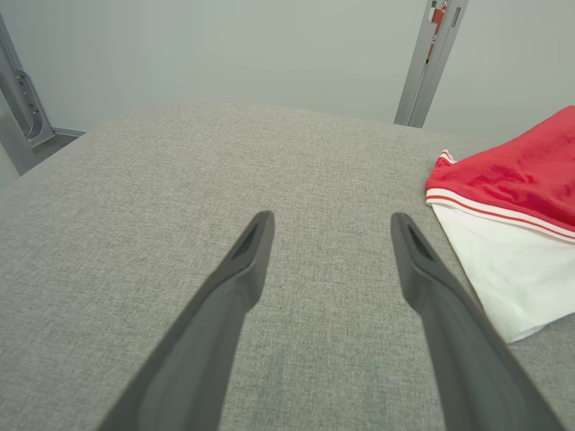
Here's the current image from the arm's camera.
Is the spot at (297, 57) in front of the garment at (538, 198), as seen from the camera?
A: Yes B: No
B: No
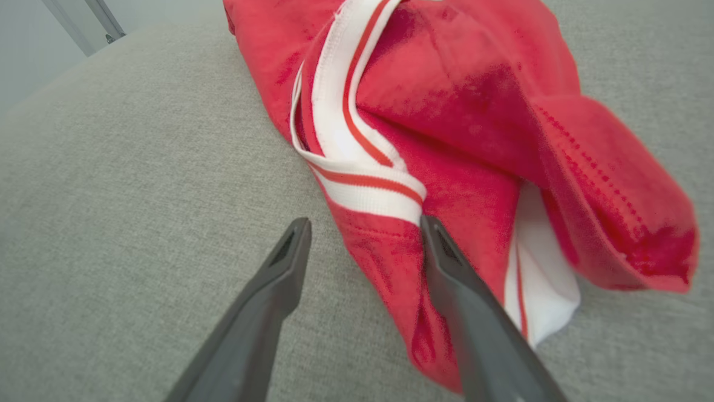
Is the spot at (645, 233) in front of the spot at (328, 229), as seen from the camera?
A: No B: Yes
B: Yes
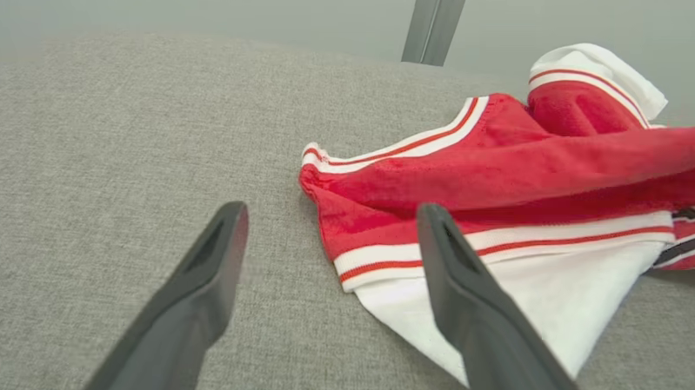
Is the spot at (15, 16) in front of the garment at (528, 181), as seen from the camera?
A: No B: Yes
A: No
